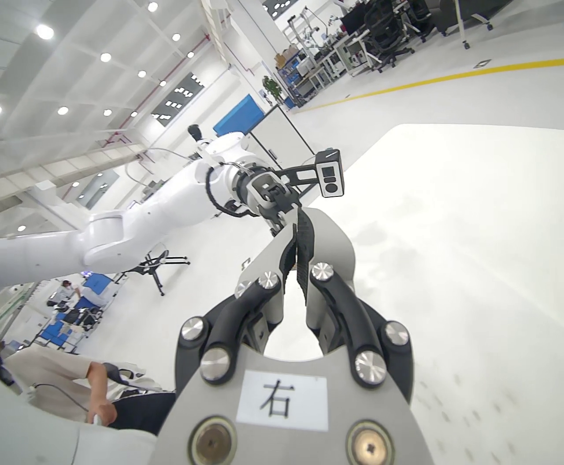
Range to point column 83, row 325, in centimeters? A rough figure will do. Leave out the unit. 424
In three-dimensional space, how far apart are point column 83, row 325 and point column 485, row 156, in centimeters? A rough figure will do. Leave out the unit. 676
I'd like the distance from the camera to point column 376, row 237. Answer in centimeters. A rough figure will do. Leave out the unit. 36
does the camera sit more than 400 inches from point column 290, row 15 no
